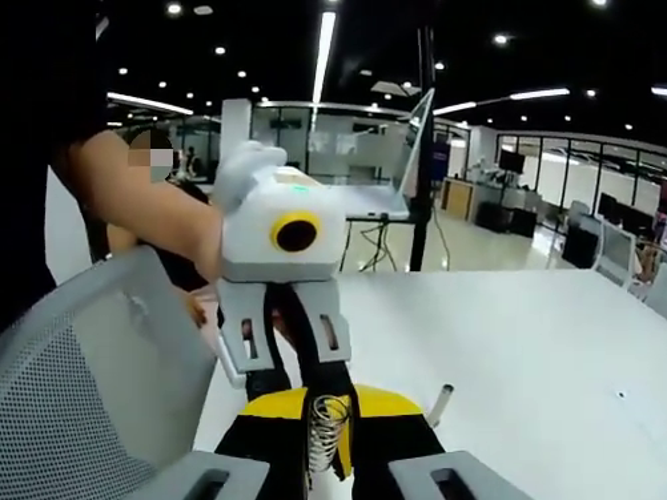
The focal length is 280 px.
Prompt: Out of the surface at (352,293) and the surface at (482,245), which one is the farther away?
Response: surface at (482,245)

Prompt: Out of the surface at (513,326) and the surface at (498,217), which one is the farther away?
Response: surface at (498,217)

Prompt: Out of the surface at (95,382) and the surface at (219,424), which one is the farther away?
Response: surface at (219,424)

